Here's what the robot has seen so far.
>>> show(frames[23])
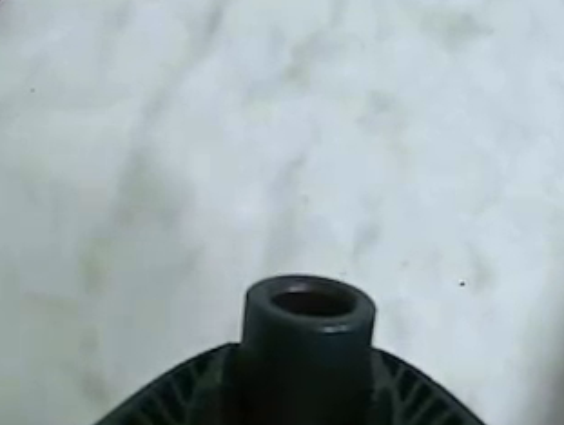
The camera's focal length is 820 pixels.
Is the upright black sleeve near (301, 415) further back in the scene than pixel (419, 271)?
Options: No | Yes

No

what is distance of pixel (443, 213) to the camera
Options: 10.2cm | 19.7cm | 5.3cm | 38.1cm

19.7cm

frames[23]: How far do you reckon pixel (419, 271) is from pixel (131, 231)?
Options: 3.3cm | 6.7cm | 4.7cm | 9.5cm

6.7cm

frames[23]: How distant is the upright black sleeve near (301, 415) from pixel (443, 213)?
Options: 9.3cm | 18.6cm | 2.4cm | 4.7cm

9.3cm

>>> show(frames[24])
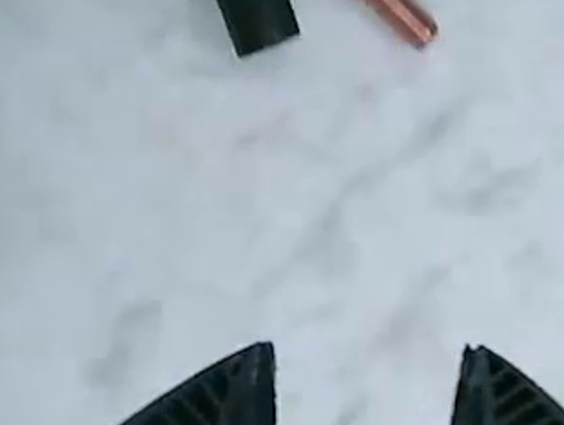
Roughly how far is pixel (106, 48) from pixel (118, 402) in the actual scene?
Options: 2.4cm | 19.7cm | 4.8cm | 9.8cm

9.8cm

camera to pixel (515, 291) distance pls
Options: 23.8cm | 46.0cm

23.8cm

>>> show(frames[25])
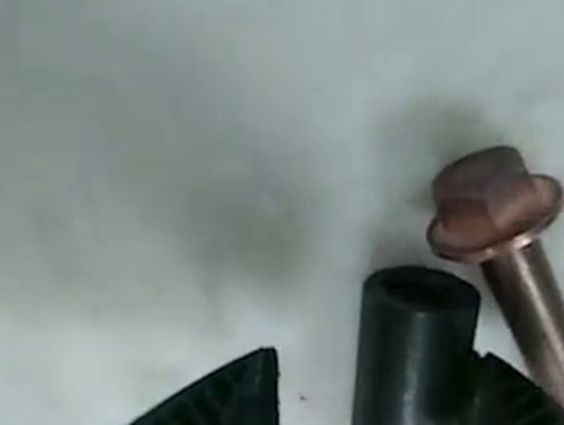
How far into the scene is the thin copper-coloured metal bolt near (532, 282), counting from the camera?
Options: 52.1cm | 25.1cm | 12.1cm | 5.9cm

12.1cm

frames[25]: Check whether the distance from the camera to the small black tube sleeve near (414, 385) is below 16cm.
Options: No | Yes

Yes

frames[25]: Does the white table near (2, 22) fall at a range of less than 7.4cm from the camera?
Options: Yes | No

No

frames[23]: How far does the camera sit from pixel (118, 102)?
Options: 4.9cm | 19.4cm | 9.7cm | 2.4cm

19.4cm

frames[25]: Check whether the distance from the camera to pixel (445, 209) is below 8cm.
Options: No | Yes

No

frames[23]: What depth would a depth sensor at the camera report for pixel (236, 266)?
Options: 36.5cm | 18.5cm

18.5cm

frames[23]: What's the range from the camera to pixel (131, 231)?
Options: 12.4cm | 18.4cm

18.4cm

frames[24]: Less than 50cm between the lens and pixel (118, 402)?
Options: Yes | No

Yes

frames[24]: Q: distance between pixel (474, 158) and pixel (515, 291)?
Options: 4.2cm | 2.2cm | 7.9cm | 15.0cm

4.2cm

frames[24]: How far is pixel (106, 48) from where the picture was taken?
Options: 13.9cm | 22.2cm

22.2cm

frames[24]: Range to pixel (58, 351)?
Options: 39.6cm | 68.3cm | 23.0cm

23.0cm

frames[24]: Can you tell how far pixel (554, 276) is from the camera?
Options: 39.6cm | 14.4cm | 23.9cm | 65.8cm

23.9cm

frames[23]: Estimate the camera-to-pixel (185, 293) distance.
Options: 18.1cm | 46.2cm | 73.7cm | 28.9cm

18.1cm

